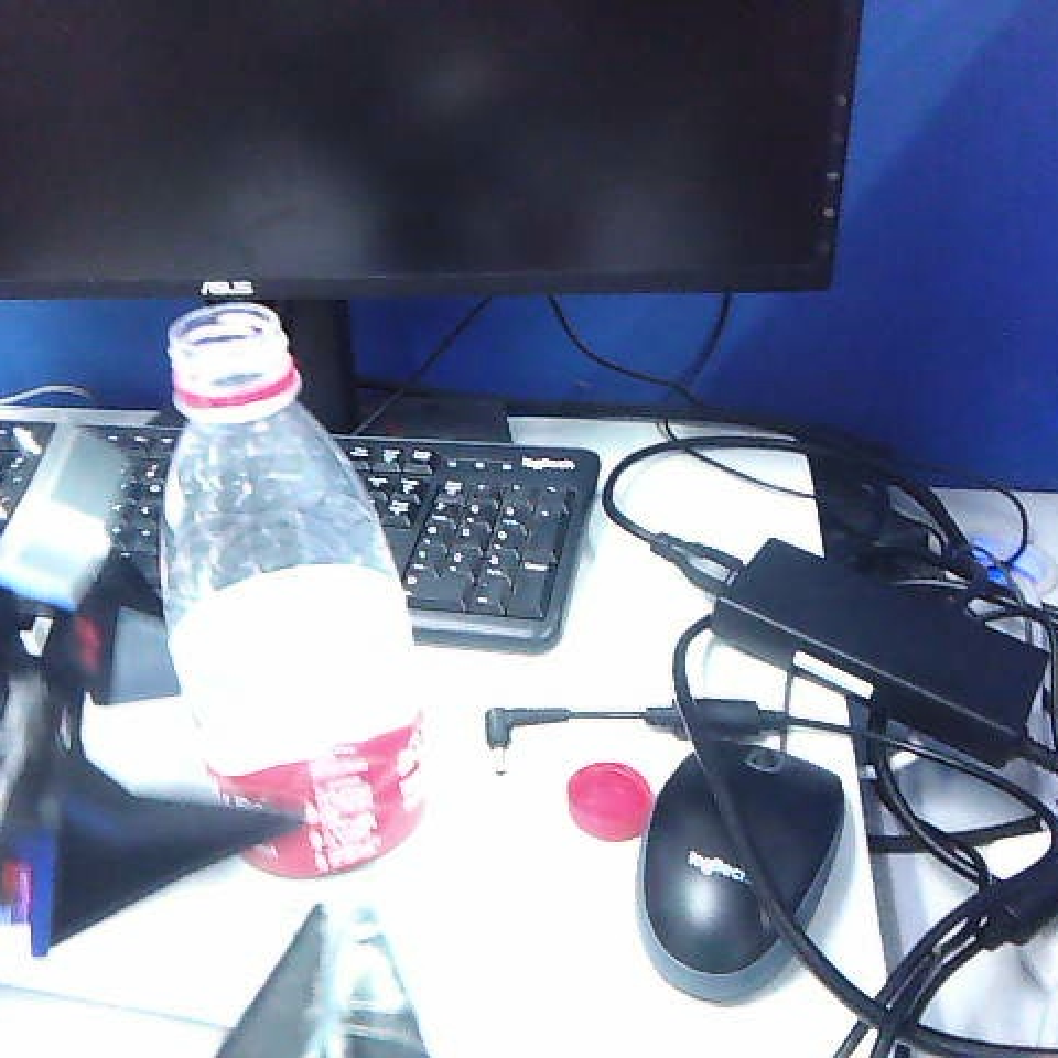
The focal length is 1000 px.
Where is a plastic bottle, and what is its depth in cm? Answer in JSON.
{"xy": [281, 589], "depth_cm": 28.4}
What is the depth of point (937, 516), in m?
0.617
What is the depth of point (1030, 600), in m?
0.570
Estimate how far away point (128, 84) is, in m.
0.494
